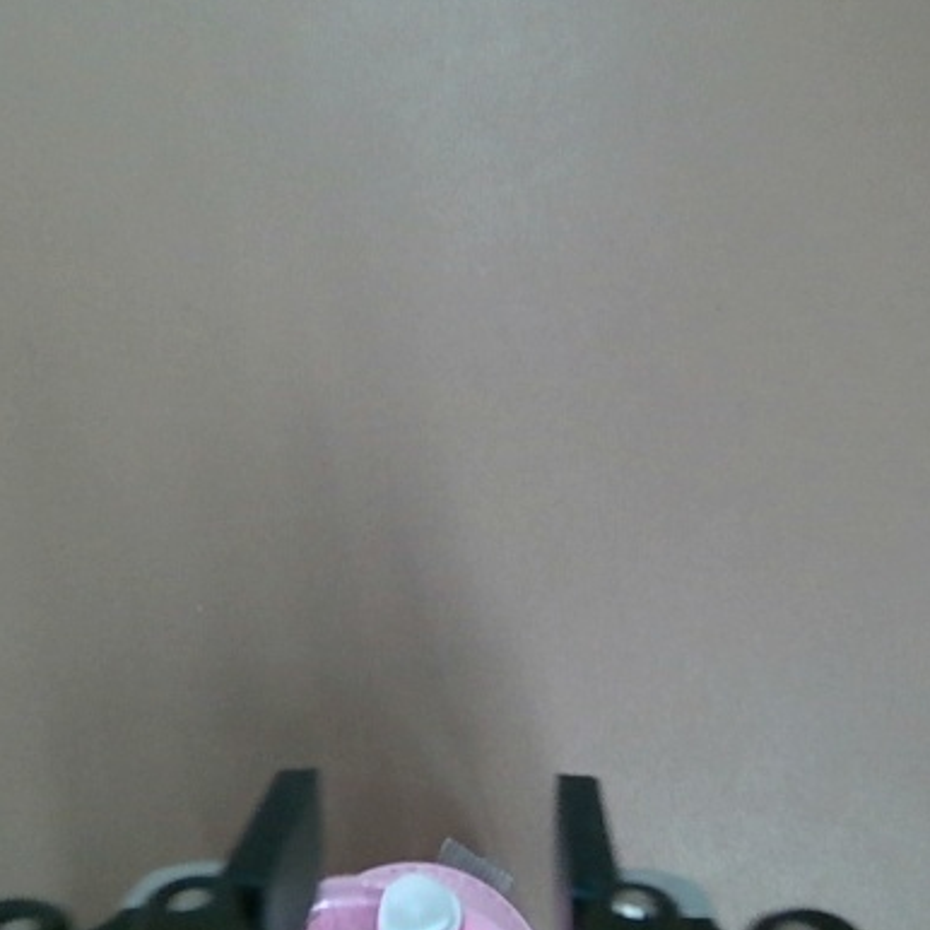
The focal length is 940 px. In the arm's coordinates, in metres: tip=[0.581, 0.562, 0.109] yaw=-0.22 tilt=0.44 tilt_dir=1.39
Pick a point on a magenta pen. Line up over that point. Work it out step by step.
Magenta pen: at (418, 907)
Where the gripper would land: (470, 815)
Error right in the image ≈ -0.004 m
Error up in the image ≈ -0.012 m
Image right, in the arm's axes = (cos(yaw), sin(yaw)) = (cos(-0.22), sin(-0.22)) = (0.976, -0.218)
Image up, in the arm's axes = (-sin(yaw), cos(yaw)) = (0.218, 0.976)
Move = error right * image right + error up * image up = -0.004 * (0.976, -0.218) + (-0.012) * (0.218, 0.976) = (-0.007, -0.011) m
Goal = tip + move = (0.581, 0.562) + (-0.007, -0.011) = (0.574, 0.551) m
Distance to move = sqrt((-0.007)^2 + (-0.011)^2) = 0.013 m
Lined up already (within 0.02 m)? 0.013 < 0.02, so yes
